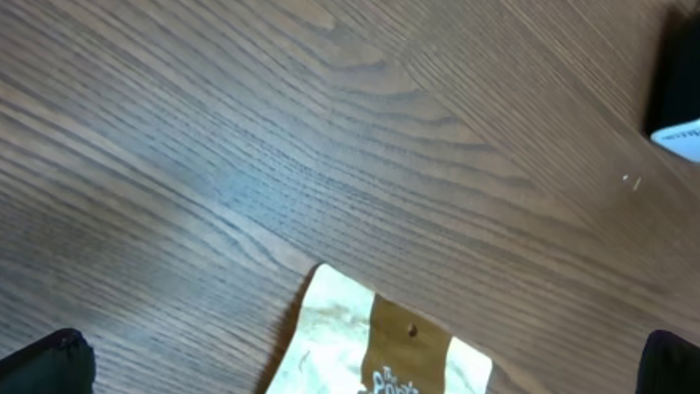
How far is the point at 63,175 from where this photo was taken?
235 mm

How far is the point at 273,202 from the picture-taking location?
11.07 inches

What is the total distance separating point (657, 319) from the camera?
0.445m

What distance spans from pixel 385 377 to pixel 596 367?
20.6 cm

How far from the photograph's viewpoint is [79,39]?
235 millimetres

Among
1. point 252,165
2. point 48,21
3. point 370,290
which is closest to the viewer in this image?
point 48,21

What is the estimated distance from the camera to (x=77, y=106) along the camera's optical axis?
0.236 m

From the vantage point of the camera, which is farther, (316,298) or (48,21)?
(316,298)

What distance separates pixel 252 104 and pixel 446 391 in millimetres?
208

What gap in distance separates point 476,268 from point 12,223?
264mm

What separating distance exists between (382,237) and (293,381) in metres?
0.095

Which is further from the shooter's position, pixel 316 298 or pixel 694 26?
pixel 694 26

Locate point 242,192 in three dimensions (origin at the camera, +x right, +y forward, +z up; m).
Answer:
(-0.056, 0.274, 0.002)

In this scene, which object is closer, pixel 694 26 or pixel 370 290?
pixel 370 290

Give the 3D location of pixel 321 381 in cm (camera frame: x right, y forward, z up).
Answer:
(-1.5, 27.8, -9.7)

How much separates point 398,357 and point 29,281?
0.639 feet

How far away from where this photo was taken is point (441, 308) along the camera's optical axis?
0.337 m

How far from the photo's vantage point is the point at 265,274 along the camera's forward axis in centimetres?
28.2

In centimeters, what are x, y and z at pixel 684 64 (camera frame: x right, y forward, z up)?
(26.9, 40.5, 10.6)

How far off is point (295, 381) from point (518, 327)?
0.173 metres

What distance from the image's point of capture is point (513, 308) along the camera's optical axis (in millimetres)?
366

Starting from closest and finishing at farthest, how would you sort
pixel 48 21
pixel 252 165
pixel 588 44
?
pixel 48 21
pixel 252 165
pixel 588 44

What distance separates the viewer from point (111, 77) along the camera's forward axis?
9.52 inches
